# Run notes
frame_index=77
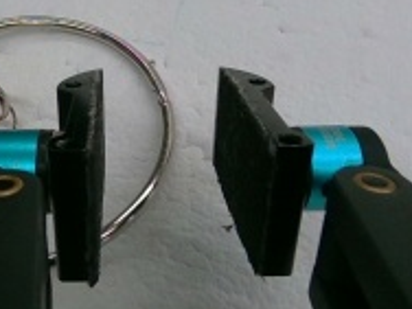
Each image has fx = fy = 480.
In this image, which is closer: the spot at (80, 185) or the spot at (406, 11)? I'd say the spot at (80, 185).
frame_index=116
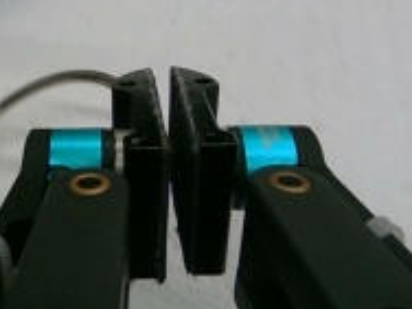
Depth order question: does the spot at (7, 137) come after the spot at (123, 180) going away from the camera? Yes
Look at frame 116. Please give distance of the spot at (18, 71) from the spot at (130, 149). 113 mm
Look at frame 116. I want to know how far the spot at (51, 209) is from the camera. The camera is 67 mm from the spot at (51, 209).
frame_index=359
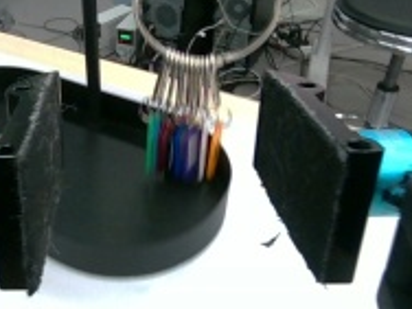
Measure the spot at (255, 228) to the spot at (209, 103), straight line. Roughly 92 mm in a straight line.
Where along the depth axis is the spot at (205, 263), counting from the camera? The spot at (205, 263) sits about 311 mm away.
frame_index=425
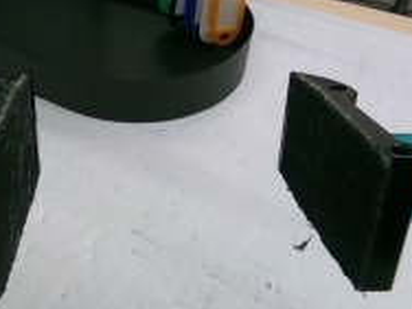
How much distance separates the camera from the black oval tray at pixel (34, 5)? Close to 358 mm.
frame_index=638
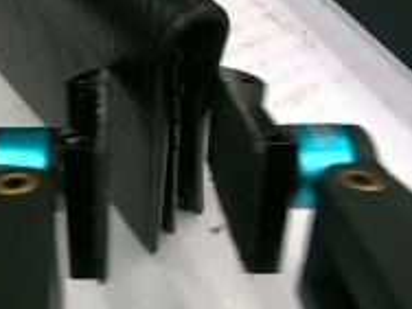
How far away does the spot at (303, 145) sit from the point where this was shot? I'd say 87 mm.
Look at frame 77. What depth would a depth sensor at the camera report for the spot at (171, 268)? Roughly 118 mm from the viewpoint.
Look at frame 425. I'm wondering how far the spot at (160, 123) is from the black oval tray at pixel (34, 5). Close to 173 mm.
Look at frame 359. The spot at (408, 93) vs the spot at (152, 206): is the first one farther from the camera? Yes
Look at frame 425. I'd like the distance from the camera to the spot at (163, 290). Around 196 mm.
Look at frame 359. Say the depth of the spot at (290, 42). The depth is 2034 mm.
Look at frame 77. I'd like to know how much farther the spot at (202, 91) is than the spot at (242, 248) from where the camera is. Roughly 21 mm farther from the camera.
